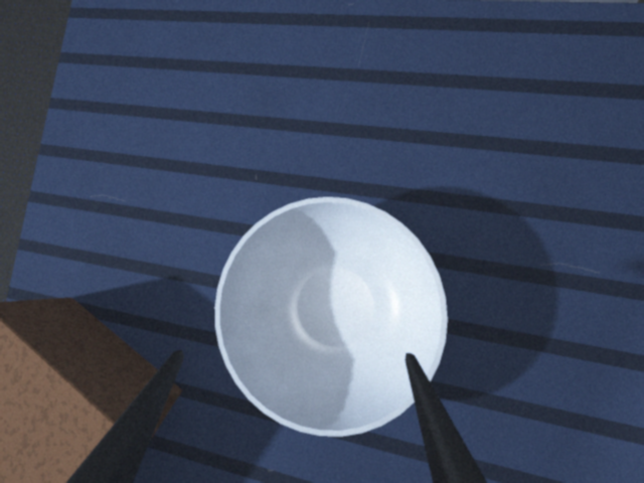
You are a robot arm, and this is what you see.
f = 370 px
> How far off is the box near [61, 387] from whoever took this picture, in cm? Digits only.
21.3
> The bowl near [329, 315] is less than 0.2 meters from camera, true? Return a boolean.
False
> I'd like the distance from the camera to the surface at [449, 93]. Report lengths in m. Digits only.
0.250
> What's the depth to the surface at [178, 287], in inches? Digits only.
10.9
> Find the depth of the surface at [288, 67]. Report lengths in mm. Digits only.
275
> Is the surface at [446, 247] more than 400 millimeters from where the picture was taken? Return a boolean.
False
